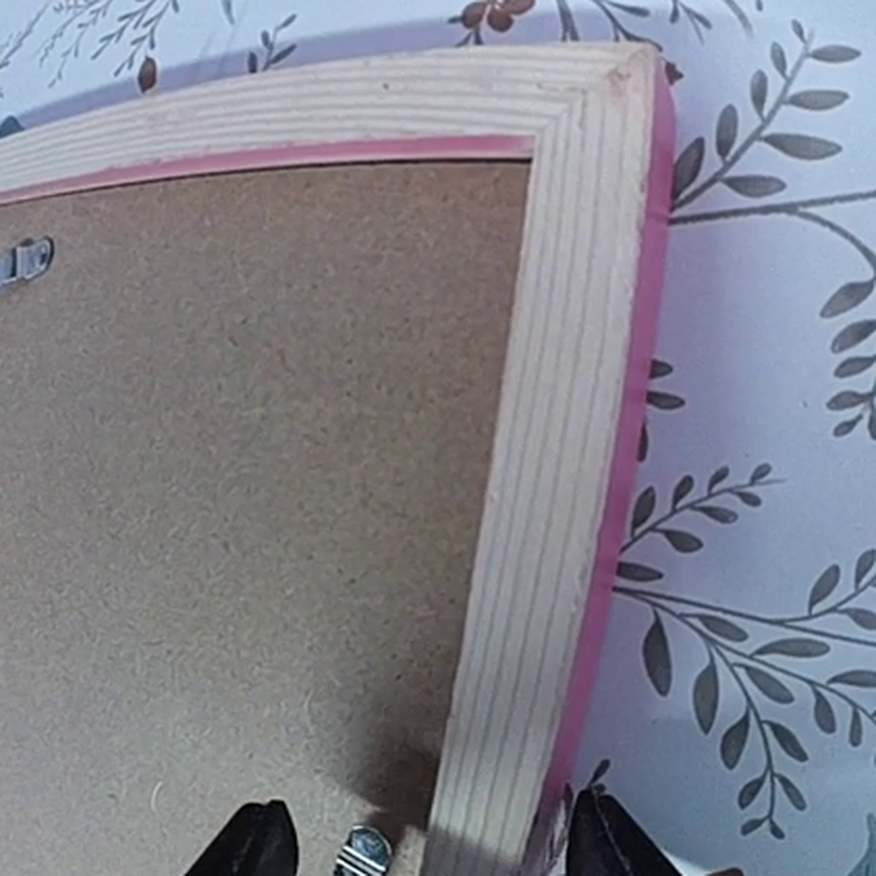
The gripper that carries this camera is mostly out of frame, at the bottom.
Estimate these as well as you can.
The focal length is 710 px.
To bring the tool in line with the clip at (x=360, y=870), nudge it left.
